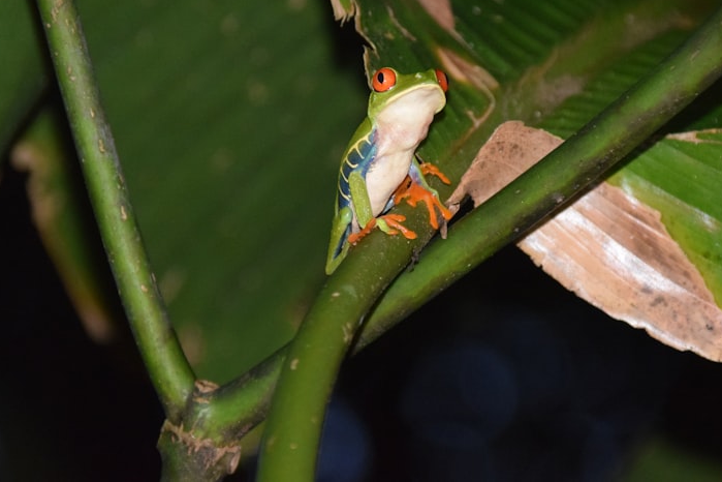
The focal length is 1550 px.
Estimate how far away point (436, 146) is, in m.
0.39
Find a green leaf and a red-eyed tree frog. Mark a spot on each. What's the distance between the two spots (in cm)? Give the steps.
Green leaf: pixel (571, 65), depth ≈ 41.7 cm
Red-eyed tree frog: pixel (388, 160), depth ≈ 41.9 cm
Gap across the image ≈ 5.5 cm
Depth gap = 41.9 - 41.7 = 0.2 cm
Straight-line distance = √(gap across the image² + depth gap²) = √(5.5² + 0.2²) = 5.5 cm
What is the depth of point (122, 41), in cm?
46.9
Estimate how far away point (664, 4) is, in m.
0.45
